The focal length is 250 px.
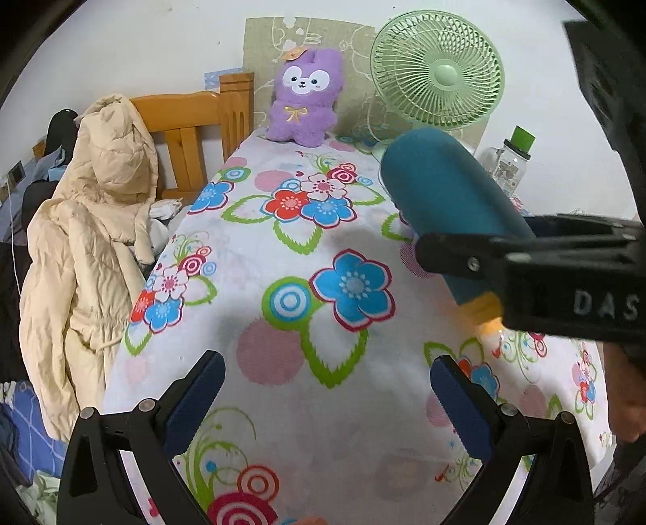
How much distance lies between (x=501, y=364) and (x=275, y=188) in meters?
0.371

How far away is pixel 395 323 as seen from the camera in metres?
0.229

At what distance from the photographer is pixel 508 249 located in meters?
0.069

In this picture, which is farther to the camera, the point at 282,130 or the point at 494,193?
the point at 282,130

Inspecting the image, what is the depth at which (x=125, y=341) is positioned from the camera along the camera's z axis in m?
0.172

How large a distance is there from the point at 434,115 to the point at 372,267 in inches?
10.81

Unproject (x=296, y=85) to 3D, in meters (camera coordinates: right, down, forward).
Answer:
(-0.054, -0.371, 0.360)

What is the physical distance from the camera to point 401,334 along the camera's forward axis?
223mm

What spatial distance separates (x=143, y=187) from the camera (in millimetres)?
482

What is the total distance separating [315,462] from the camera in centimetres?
14.7

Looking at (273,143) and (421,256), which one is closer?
(421,256)

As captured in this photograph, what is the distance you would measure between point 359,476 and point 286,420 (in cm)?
7.2

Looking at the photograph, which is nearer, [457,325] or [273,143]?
[457,325]

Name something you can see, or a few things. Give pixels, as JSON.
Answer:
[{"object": "beige coat", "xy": [85, 242]}]

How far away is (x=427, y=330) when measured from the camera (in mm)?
228

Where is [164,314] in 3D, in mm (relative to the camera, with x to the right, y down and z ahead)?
(-152, 31, 199)

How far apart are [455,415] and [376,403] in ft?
0.358

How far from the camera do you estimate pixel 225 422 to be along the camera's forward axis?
15.4 centimetres
